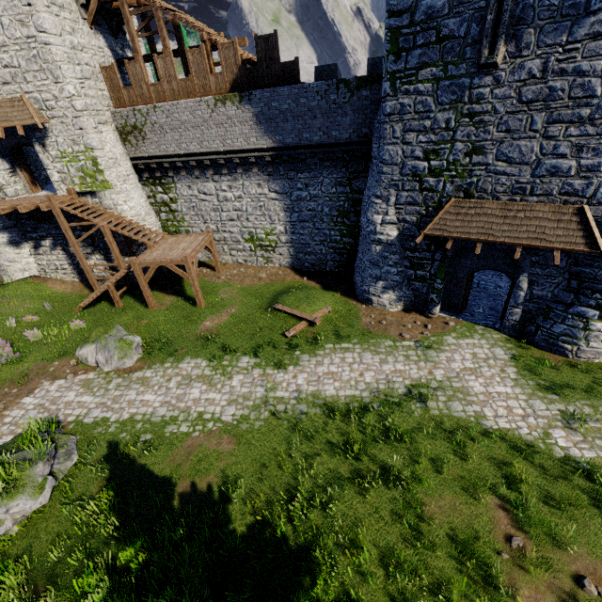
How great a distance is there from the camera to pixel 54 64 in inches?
588

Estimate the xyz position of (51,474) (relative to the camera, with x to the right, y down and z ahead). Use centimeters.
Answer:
(-810, 563, 976)

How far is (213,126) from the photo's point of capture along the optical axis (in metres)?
16.5

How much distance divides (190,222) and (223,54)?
988 cm

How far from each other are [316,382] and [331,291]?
717cm

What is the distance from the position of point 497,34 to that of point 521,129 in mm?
2986

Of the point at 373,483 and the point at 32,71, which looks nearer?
the point at 373,483

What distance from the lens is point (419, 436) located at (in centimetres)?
994

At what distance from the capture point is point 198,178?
1905 centimetres

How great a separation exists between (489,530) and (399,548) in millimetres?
2381

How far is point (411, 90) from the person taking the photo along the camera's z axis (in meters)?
11.5

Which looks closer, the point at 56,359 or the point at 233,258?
the point at 56,359

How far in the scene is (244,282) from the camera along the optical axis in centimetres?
1988

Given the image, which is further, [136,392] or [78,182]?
[78,182]

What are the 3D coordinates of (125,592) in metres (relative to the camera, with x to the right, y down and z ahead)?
(-3.99, 6.62, 6.85)

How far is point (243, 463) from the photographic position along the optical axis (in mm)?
9727

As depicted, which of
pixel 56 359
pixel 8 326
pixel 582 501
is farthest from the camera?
pixel 8 326

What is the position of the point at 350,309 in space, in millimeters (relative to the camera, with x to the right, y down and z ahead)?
(2651, 480, 16156)

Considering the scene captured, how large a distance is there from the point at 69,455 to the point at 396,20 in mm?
19054

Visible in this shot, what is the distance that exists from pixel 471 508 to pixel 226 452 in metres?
7.38

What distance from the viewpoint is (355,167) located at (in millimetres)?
15938

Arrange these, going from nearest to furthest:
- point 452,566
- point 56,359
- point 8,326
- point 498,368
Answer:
point 452,566
point 498,368
point 56,359
point 8,326

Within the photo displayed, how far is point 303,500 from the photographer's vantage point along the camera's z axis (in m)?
8.30
